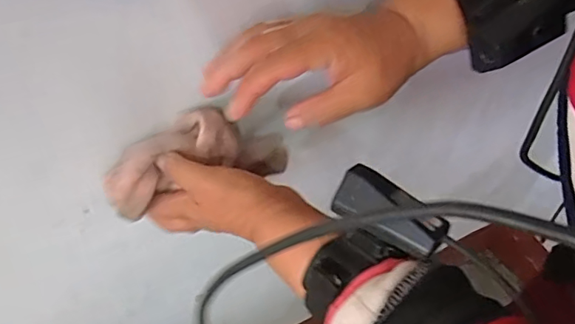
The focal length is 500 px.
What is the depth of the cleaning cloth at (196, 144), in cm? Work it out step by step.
Edge pixels: (105, 195), (281, 136)
Physical size ≈ 14.7 cm
Apparent size = √((281 − 105)² + (195 − 136)²) = 186 px
Distance = focal length × physical size ÷ apparent size = 500 × 14.7 ÷ 186 = 39.5 cm
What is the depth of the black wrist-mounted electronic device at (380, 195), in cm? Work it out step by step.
Edge pixels: (339, 184), (440, 243)
Physical size ≈ 7.2 cm
Apparent size = √((440 − 339)² + (243 − 184)²) = 117 px
Distance = focal length × physical size ÷ apparent size = 500 × 7.2 ÷ 117 = 30.8 cm
